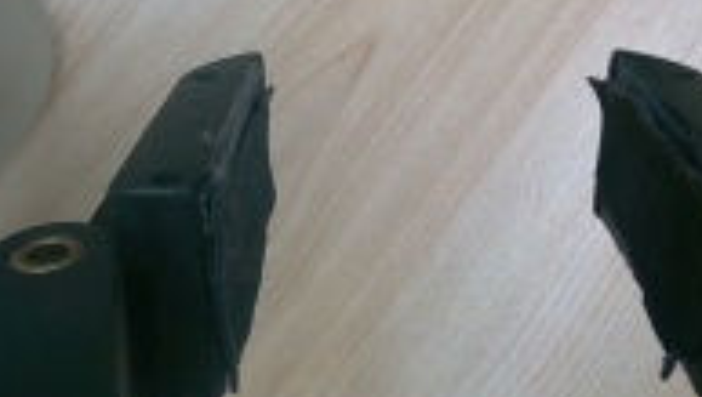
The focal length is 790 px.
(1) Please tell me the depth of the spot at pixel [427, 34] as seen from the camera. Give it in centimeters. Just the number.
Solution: 19.4
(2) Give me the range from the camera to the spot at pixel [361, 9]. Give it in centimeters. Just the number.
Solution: 19.3
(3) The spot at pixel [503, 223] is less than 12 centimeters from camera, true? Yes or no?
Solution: No
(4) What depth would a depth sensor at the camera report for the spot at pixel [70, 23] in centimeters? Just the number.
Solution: 18.7
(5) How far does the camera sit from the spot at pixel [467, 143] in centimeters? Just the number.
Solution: 19.4
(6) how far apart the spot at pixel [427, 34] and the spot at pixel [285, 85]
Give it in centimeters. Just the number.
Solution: 3.8
